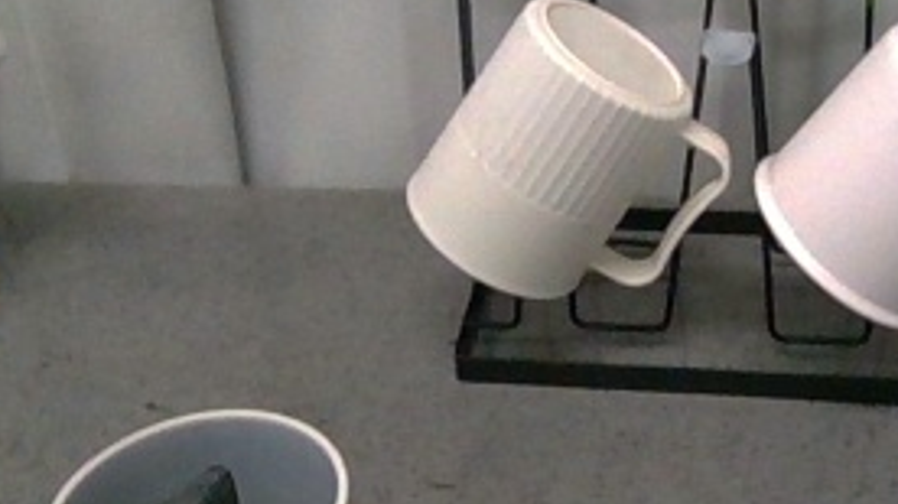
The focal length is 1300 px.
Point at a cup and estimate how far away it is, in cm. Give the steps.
Position in the image: (580, 108)
Edge pixels: (499, 287), (656, 48)
Span in the image = sqrt((656 - 499)^2 + (287 - 48)^2) = 286 px
True span ≈ 11.5 cm
Depth = focal length * true span / span in the image = 1300 * 11.5 / 286 = 52.3 cm
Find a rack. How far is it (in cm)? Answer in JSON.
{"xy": [730, 326], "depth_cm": 59.9}
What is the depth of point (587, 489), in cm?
50.8
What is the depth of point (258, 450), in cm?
39.8
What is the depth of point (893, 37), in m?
0.488
